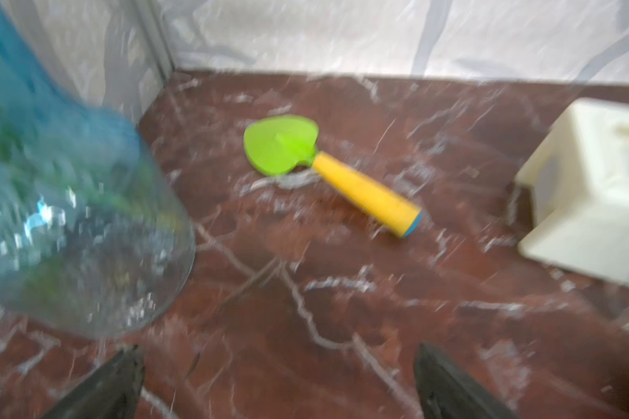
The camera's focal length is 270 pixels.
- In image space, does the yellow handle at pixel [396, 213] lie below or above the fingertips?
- Above.
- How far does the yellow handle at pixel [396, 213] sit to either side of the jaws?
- Right: 97 millimeters.
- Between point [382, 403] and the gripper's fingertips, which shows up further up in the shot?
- The gripper's fingertips.
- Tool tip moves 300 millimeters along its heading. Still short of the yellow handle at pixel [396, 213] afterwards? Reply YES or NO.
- NO.
